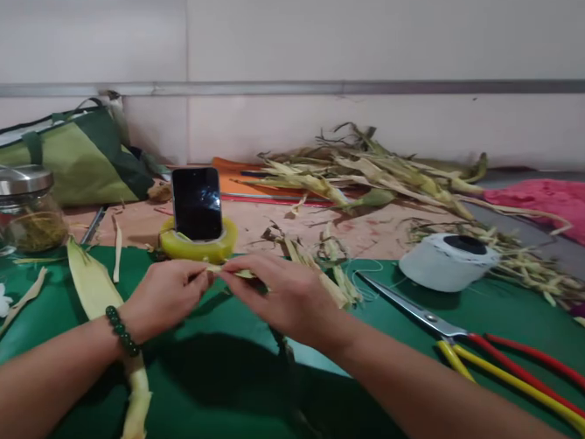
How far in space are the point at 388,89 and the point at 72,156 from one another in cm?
65.9

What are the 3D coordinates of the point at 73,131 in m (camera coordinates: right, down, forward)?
(-0.342, -0.189, 0.337)

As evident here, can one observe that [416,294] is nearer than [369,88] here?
Yes

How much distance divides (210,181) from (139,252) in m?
0.19

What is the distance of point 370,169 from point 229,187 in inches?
12.14

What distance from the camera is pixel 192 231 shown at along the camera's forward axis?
41.0cm

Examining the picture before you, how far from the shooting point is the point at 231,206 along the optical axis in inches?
21.96

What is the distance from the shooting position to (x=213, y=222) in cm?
42.1

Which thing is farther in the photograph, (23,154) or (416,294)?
(416,294)

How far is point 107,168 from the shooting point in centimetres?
41.3

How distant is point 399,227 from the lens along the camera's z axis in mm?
631

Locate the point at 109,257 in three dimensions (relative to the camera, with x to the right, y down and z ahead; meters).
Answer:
(-0.271, 0.085, 0.367)

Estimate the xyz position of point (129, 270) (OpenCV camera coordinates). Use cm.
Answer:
(-22.7, 10.4, 35.8)

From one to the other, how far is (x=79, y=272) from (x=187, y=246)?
15.9 centimetres

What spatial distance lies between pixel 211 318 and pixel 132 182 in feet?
1.18

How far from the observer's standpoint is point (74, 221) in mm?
420

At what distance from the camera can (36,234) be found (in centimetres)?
32.1

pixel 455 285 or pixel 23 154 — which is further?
pixel 455 285

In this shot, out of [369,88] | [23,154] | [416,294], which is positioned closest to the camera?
[23,154]

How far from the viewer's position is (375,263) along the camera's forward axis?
0.51m

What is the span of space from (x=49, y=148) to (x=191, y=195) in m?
0.26

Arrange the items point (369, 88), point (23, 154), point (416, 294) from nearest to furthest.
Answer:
point (23, 154), point (416, 294), point (369, 88)

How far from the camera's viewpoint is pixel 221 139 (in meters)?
0.67
